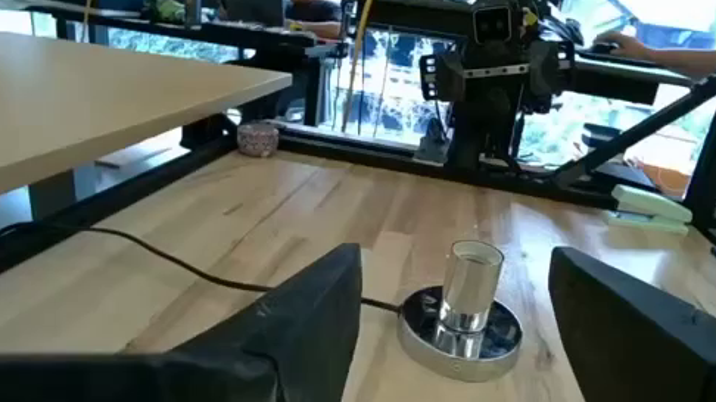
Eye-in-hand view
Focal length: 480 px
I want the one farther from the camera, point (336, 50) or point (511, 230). Point (336, 50).
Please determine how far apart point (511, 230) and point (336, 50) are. 1.878 m.
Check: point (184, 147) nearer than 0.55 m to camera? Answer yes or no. No.
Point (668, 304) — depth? 0.071 m.
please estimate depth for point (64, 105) 0.640 m.
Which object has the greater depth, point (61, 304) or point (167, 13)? Point (167, 13).
